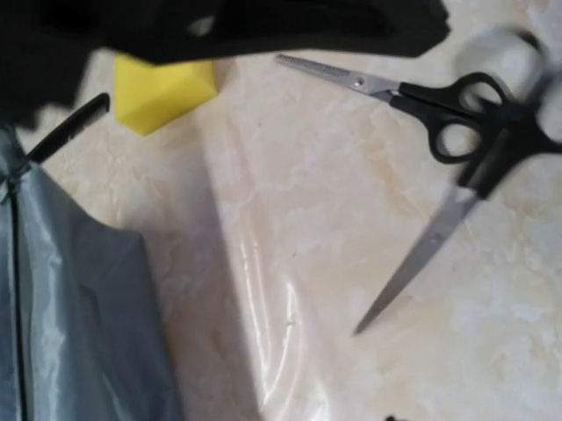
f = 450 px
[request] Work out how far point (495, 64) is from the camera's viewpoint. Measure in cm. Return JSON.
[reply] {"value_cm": 22.2}
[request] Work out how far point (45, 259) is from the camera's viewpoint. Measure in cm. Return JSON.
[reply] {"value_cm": 21.2}
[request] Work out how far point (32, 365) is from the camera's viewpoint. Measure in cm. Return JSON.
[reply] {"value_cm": 19.4}
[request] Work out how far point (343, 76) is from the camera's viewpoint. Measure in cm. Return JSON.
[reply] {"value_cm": 26.4}
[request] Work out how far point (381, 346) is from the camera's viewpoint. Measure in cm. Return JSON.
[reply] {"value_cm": 20.7}
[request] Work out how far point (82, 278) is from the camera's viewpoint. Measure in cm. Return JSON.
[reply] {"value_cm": 23.0}
